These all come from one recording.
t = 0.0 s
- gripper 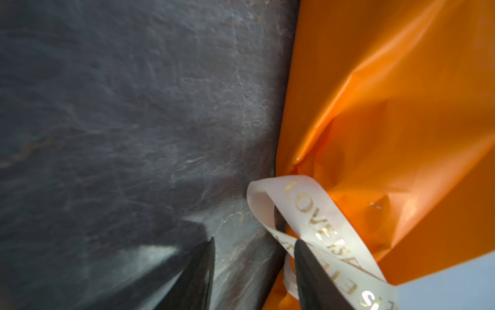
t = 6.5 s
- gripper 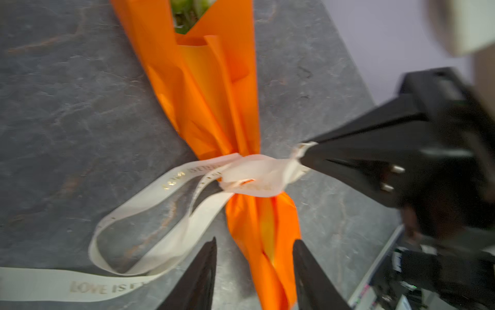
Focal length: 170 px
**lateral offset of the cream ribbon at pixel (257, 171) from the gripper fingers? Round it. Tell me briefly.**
Close to 1cm right.

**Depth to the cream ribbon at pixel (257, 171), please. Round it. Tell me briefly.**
The camera is 19cm from the cream ribbon at pixel (257, 171).

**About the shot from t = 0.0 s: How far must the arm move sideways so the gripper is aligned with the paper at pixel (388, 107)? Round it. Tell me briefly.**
Approximately 6cm right.

